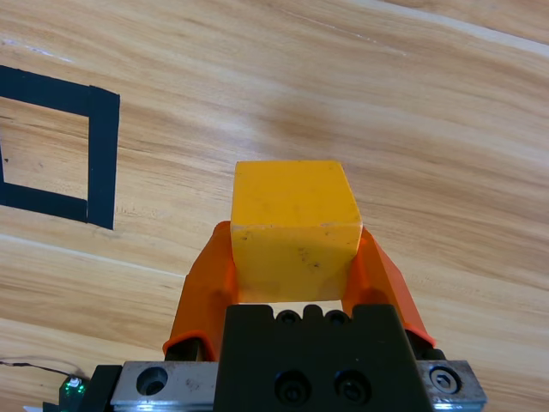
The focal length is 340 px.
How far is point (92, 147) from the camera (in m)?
0.231
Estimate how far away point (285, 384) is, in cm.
6.7
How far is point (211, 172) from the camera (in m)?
0.235
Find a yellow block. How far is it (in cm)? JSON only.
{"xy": [296, 222], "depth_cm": 10.8}
